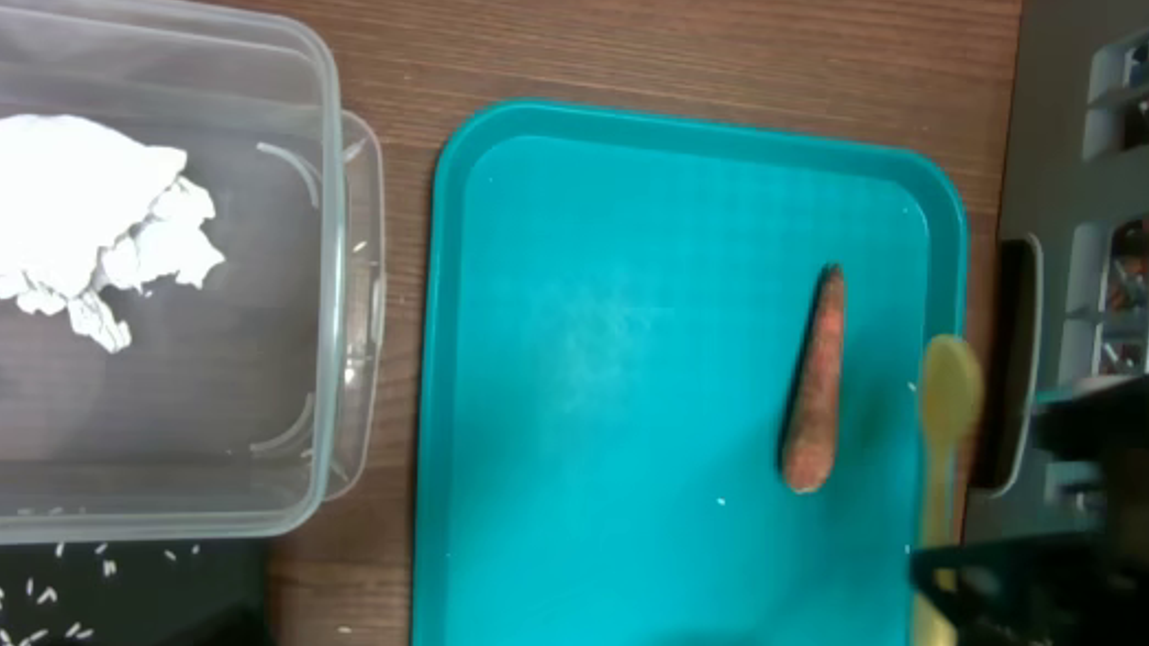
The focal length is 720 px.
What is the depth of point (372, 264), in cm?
35.2
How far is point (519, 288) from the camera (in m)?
0.370
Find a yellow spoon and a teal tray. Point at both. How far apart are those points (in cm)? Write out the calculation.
Yellow spoon: pixel (950, 390), depth ~ 41.2 cm
Teal tray: pixel (662, 603), depth ~ 39.4 cm
Gap in the image plane ~ 20.5 cm
Depth gap = 41.2 - 39.4 = 1.8 cm
Distance = sqrt(gap in the image plane**2 + depth gap**2) = sqrt(20.5**2 + 1.8**2) = 20.6 cm
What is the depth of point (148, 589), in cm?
33.5
